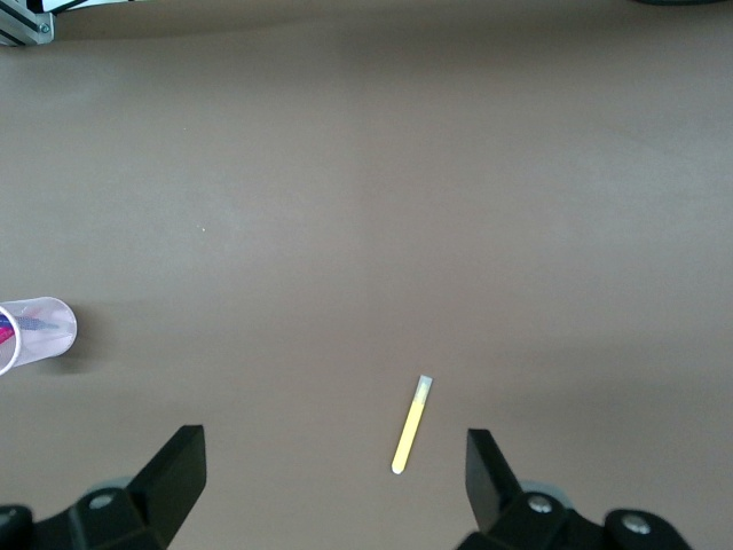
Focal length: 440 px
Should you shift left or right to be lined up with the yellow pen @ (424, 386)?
right
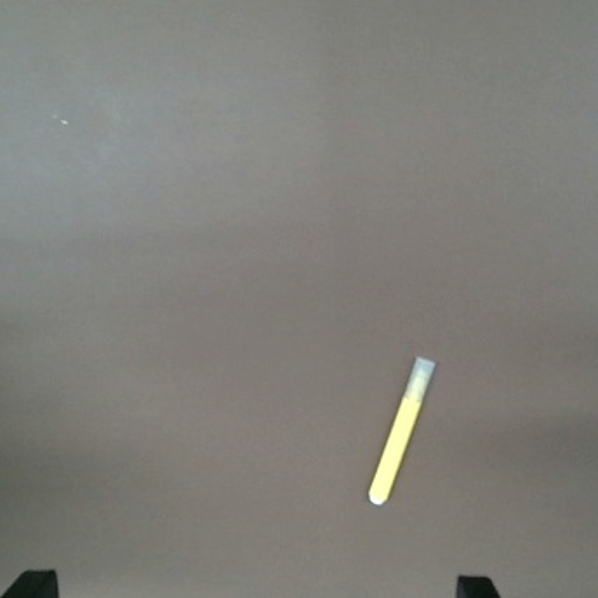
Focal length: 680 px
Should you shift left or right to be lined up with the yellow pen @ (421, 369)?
right
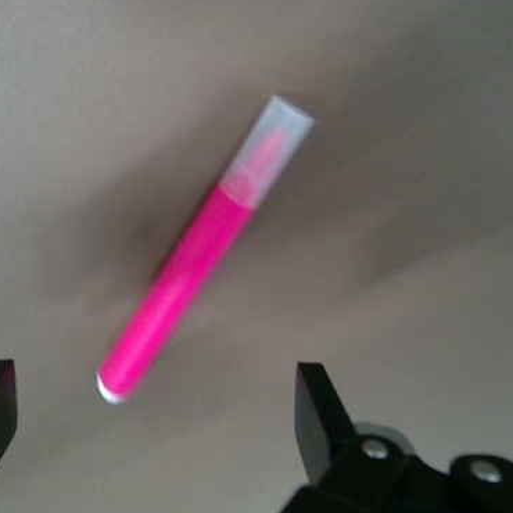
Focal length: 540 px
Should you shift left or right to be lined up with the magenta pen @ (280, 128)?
right
